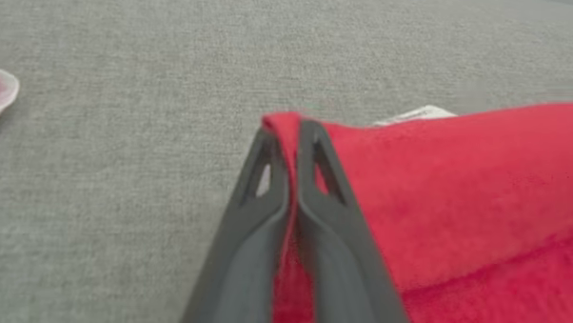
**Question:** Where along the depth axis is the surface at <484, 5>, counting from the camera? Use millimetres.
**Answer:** Around 314 millimetres.

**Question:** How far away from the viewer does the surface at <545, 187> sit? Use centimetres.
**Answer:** About 16 centimetres.

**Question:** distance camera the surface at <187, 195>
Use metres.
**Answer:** The depth is 0.16 metres.

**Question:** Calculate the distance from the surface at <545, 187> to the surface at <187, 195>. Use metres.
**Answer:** That's roughly 0.12 metres.

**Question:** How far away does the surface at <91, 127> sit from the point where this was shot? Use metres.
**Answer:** Approximately 0.17 metres.

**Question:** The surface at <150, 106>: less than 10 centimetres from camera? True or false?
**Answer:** False

